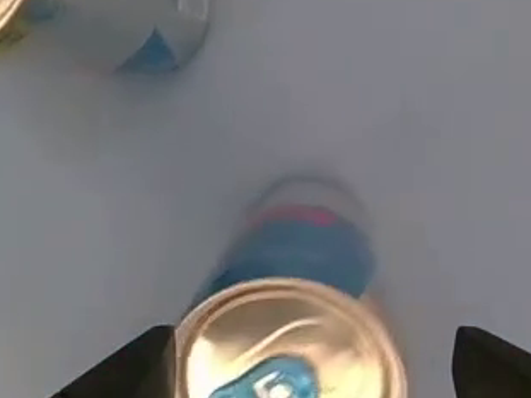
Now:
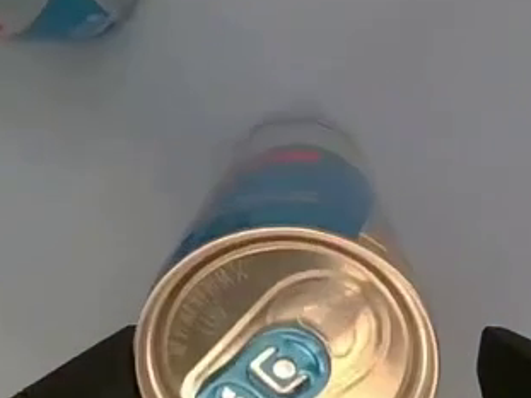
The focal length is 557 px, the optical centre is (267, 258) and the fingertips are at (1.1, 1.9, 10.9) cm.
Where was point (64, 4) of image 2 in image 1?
[148, 52]
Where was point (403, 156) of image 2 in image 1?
[403, 224]
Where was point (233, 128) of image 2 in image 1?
[254, 177]
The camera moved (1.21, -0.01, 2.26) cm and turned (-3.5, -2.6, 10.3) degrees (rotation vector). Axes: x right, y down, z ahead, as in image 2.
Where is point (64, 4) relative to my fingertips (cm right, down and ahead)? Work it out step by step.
Same point in image 1: (148, 52)
Lens distortion: small
Corrected for the turn = (148, 52) rotated by (3.5, 2.6, -10.3) degrees = (133, 38)
Parallax in x = 133 − 64 = 69 px
Pixels from centre = 133 − 267 = -134 px
Depth = (focal length × move right − pixels from centre × move ahead) / parallax = (557 × 1.21 − (-134) × 2.26) / 69 = (673.97 − (-302.84)) / 69 = 976.81 / 69 = 14.2 cm
Right of the camera = (x − centre x) × depth / focal length = (64 − 267) × 14.2 / 557 = -5.2 cm
Down from the camera = (y − centre y) × depth / focal length = (4 − 258) × 14.2 / 557 = -6.5 cm
From the fingertips = (right, down, depth) − fingertips = (-5.2, -6.5, 14.2) − (1.1, 1.9, 10.9) = (-6.3, -8.4, 3.3) cm
Would the fingertips close on that exact spot? no
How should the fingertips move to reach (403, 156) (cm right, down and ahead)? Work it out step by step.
Same point in image 1: (403, 224)
Lens distortion: small
Corrected for the turn = (403, 224) rotated by (3.5, 2.6, -10.3) degrees = (419, 163)
Parallax in x = 419 − 403 = 16 px
Pixels from centre = 419 − 267 = 152 px
Depth = (focal length × move right − pixels from centre × move ahead) / parallax = (557 × 1.21 − 152 × 2.26) / 16 = (673.97 − 343.52) / 16 = 330.45 / 16 = 20.7 cm
Right of the camera = (x − centre x) × depth / focal length = (403 − 267) × 20.7 / 557 = 5.1 cm
Down from the camera = (y − centre y) × depth / focal length = (156 − 258) × 20.7 / 557 = -3.8 cm
From the fingertips = (right, down, depth) − fingertips = (5.1, -3.8, 20.7) − (1.1, 1.9, 10.9) = (4.0, -5.7, 9.8) cm
Would the fingertips close on that exact spot? no
